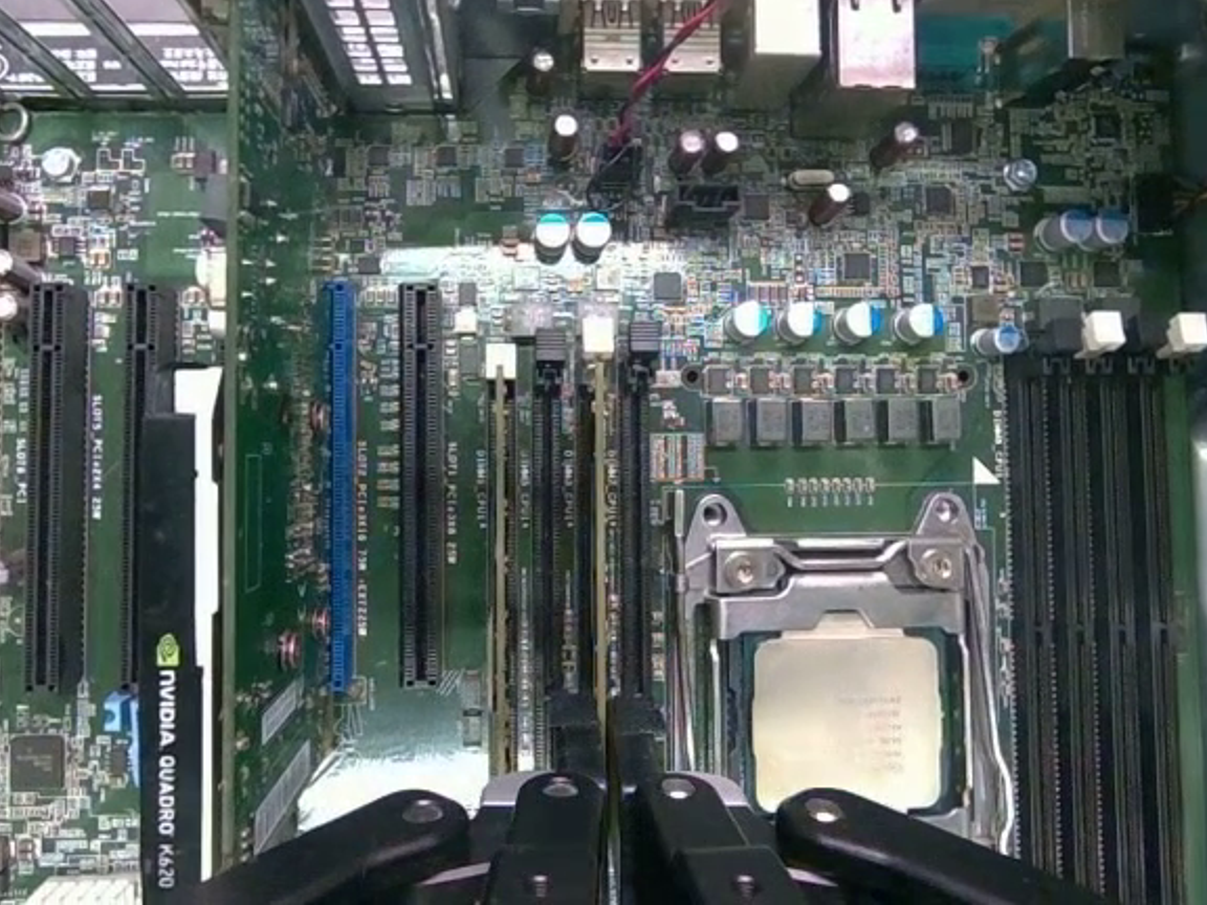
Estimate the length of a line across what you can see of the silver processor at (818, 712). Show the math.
True size ~ 4.5 cm
Opposite edges: (751, 712), (944, 712)
Size in the image = 944 - 751 = 193 px
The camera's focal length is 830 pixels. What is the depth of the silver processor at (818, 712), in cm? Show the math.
Distance from the camera = focal length * true size / size in the image = 830 * 4.5 / 193 = 19.4 cm
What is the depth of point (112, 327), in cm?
19.0
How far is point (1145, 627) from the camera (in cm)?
19.6
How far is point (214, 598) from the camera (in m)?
0.12
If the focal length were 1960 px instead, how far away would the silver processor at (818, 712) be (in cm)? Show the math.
Distance from the camera = focal length * true size / size in the image = 1960 * 4.5 / 193 = 45.7 cm
